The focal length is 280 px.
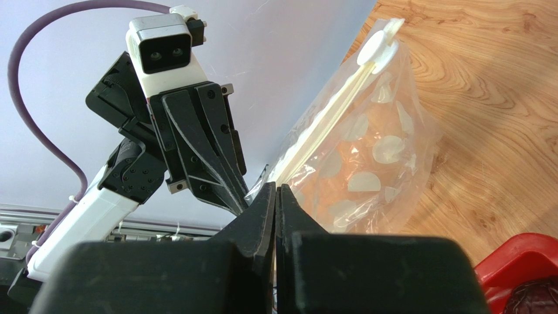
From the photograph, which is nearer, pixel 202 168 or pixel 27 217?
pixel 202 168

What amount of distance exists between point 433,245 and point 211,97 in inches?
9.29

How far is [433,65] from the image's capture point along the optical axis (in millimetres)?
403

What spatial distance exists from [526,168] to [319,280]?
35.5 cm

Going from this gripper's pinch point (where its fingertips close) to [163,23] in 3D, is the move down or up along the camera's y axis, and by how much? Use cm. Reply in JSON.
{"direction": "up", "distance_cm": 12.0}

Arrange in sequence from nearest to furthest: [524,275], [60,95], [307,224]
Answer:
[307,224]
[524,275]
[60,95]

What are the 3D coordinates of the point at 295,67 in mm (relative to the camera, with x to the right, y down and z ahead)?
(47, -204, 645)

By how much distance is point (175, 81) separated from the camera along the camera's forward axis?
9.78 inches

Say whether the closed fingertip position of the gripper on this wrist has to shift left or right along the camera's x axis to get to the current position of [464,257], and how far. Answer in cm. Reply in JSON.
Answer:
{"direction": "right", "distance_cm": 2.3}

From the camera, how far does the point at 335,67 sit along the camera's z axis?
0.66 m

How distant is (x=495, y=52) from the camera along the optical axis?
0.33m

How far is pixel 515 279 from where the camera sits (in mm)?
227

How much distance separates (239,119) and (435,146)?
456 mm

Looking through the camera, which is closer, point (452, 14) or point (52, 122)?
point (452, 14)

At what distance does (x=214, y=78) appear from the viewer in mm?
627

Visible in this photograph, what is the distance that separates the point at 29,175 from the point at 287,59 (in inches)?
26.79

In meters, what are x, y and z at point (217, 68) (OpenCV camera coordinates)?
(-0.126, -0.191, 0.615)

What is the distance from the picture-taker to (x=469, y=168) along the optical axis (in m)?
0.33

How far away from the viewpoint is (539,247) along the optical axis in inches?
7.99

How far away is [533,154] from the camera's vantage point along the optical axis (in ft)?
0.92

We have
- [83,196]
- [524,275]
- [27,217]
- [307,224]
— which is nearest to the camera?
[307,224]

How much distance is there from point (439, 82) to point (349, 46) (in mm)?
297

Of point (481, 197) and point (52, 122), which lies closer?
point (481, 197)

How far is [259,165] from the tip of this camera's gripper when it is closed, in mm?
659

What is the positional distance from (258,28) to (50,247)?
0.51m

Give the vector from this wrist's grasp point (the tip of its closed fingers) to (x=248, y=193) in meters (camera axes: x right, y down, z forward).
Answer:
(-0.020, 0.012, 0.067)

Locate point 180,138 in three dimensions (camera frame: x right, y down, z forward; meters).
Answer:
(-0.084, -0.016, 0.248)
